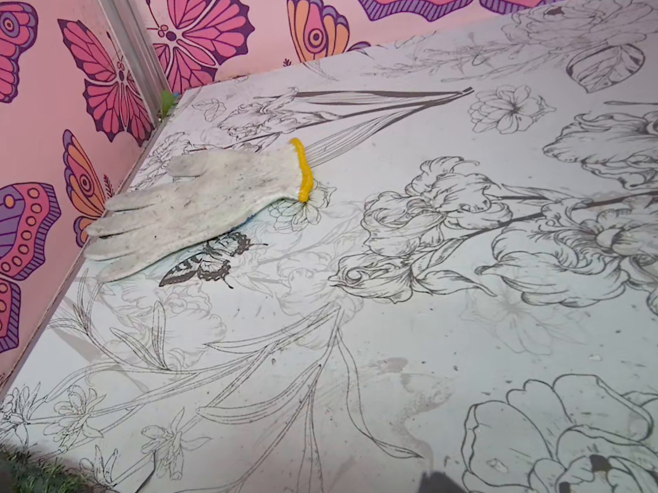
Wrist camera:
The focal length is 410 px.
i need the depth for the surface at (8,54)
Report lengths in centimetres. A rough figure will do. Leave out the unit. 35
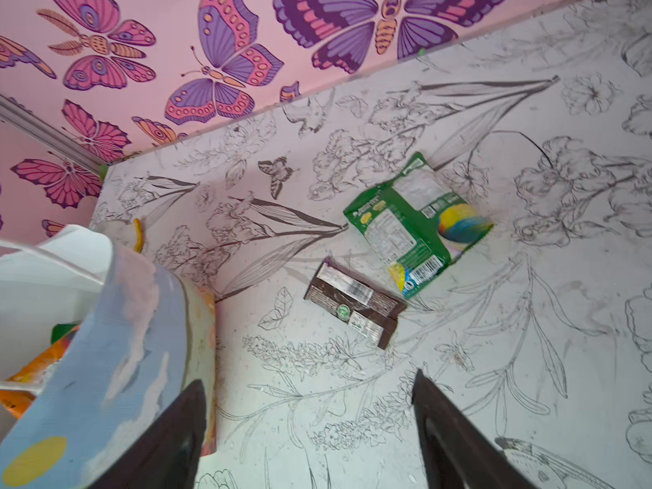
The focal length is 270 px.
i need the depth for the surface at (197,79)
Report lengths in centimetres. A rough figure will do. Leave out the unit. 54
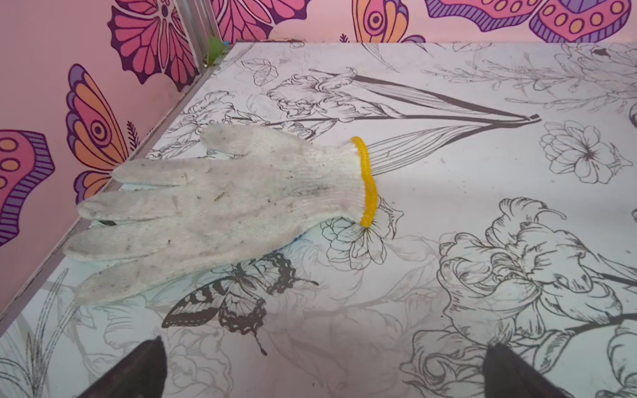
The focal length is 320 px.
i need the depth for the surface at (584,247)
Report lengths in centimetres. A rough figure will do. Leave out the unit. 20
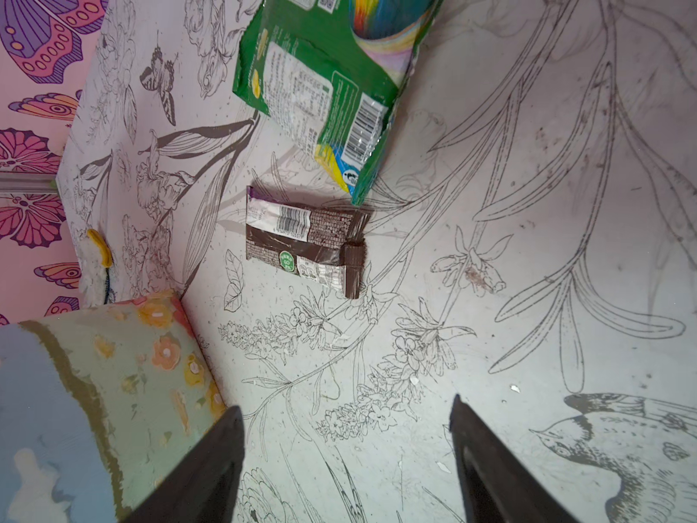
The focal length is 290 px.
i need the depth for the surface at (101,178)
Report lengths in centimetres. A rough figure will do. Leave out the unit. 48
